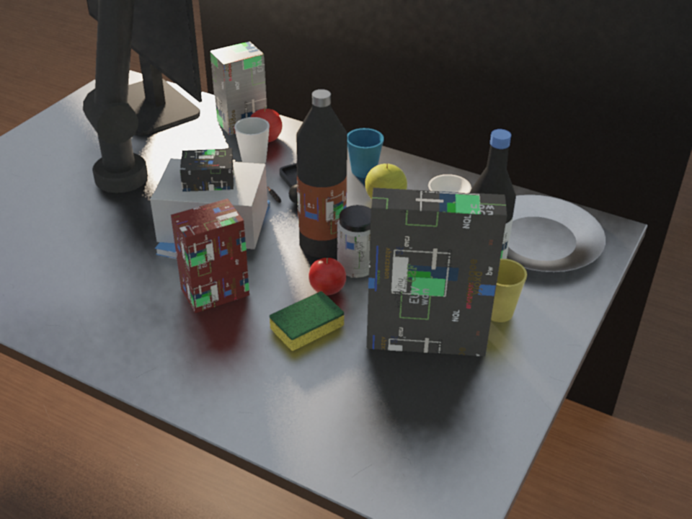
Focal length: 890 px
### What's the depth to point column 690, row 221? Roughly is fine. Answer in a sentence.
From the viewpoint of this photo, point column 690, row 221 is 11ft away.

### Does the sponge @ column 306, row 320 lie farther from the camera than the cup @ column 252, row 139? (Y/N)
N.

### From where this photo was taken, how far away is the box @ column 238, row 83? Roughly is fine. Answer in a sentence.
The camera sees the box @ column 238, row 83 at a depth of 6ft.

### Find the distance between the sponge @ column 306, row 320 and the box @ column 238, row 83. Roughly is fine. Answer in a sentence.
The real-world distance between the sponge @ column 306, row 320 and the box @ column 238, row 83 is approximately 2ft.

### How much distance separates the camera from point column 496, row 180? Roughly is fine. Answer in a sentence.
The photo places point column 496, row 180 at a depth of 5ft.

